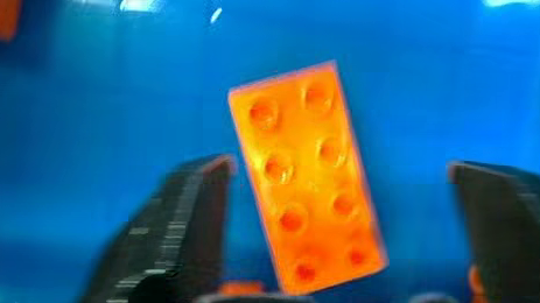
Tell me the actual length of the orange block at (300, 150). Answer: Approximately 6.0cm
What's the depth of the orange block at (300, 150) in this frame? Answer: Approximately 12.8cm
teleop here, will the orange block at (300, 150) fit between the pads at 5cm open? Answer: Yes
